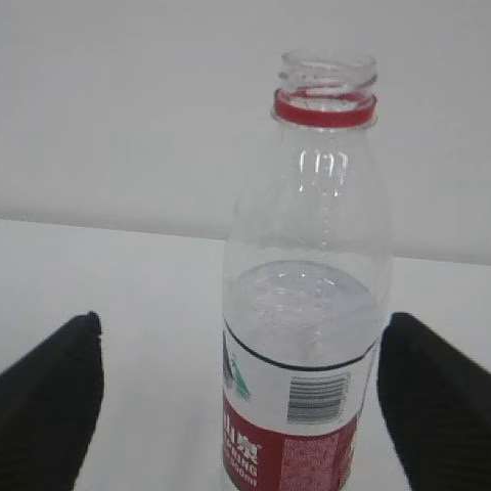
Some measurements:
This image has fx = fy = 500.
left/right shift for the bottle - 0.9 inches to the right.
